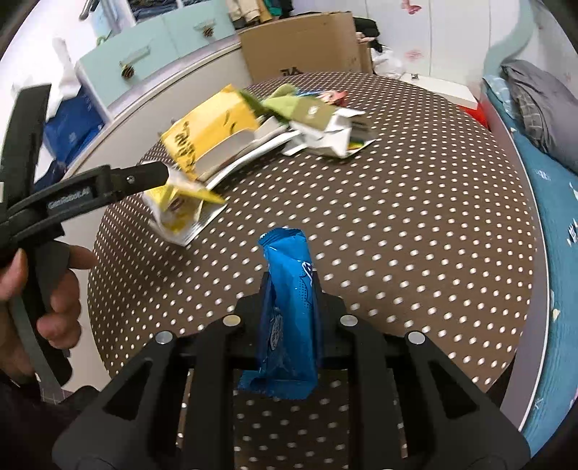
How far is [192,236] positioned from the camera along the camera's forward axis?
0.615 feet

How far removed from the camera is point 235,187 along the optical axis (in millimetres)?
212

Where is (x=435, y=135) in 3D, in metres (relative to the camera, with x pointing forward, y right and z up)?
(0.191, 0.160, 0.096)

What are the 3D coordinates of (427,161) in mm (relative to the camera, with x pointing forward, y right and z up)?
(173, 129, 58)

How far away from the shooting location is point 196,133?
0.646ft

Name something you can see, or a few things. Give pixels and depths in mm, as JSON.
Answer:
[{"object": "tabletop", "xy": [415, 217], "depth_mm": 144}, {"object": "blue wrapper", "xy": [289, 307], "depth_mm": 93}]

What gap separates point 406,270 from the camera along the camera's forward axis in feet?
0.409

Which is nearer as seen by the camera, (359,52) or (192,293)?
(192,293)

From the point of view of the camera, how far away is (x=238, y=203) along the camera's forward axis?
0.197 meters

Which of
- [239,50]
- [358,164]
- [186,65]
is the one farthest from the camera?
[239,50]

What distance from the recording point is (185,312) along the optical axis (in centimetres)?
14.3

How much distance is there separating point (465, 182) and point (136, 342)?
315 mm

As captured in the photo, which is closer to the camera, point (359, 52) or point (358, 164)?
point (358, 164)

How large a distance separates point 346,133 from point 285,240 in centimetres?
12.2

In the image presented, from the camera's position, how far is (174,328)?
137 millimetres

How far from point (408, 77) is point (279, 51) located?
83.6 centimetres

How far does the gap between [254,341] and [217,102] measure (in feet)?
0.715

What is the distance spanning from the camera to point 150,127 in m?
0.594
